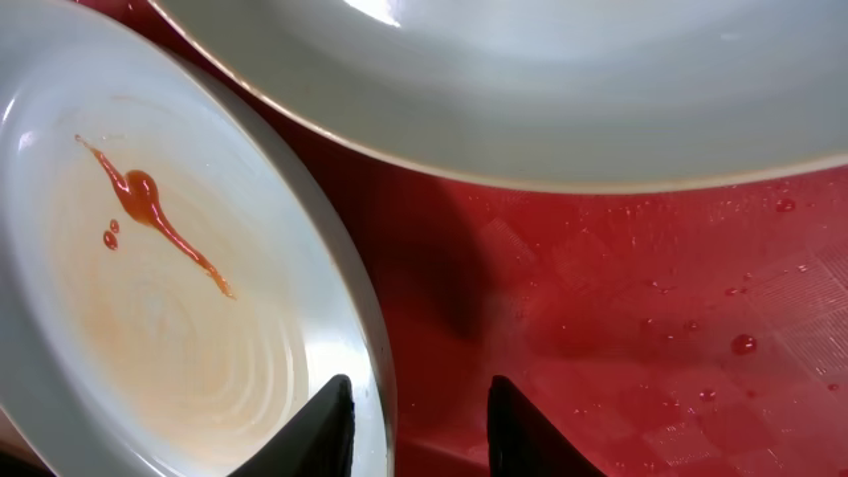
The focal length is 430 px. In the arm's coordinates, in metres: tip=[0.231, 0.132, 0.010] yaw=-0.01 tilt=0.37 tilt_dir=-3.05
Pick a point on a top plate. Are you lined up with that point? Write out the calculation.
Top plate: at (539, 94)
Spot straight below the gripper: (448, 337)
Gap right in the image ≈ 0.015 m
Gap up in the image ≈ 0.062 m
Image right, in the arm's axes = (cos(yaw), sin(yaw)) = (cos(-0.01), sin(-0.01)) = (1.000, -0.010)
Image up, in the arm's axes = (-sin(yaw), cos(yaw)) = (0.010, 1.000)
Move = gap right × image right + gap up × image up = 0.015 × (1.000, -0.010) + 0.062 × (0.010, 1.000) = (0.016, 0.062) m
New position = tip + move = (0.231, 0.132) + (0.016, 0.062) = (0.247, 0.194) m
Length of the move = √(0.016² + 0.062²) = 0.064 m
Lined up (within 0.02 m)? 0.064 ≥ 0.02, so no
